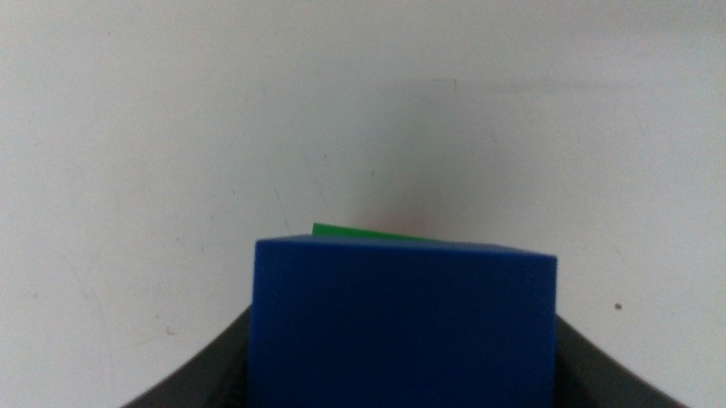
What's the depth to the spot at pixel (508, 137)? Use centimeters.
About 29.8 centimeters.

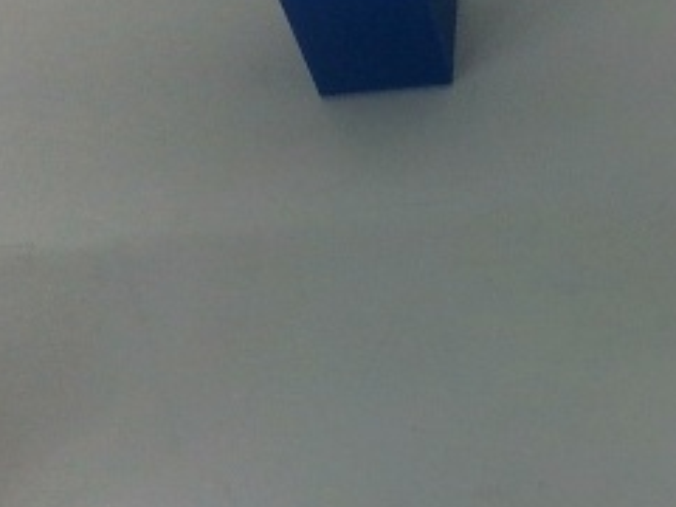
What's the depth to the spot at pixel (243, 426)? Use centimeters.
About 40.7 centimeters.

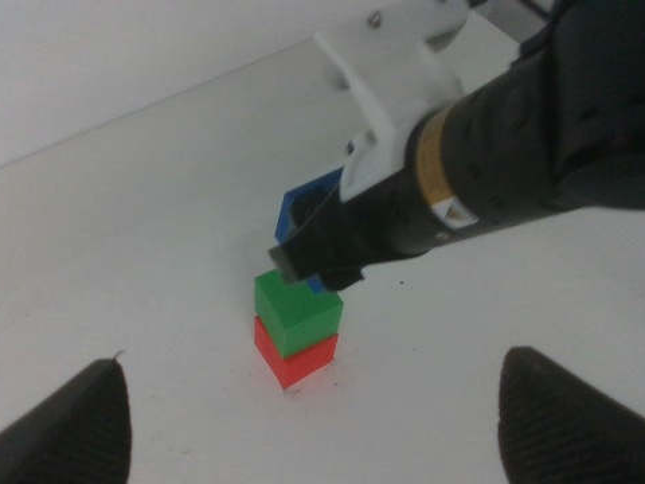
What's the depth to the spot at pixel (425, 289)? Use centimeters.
About 57.5 centimeters.

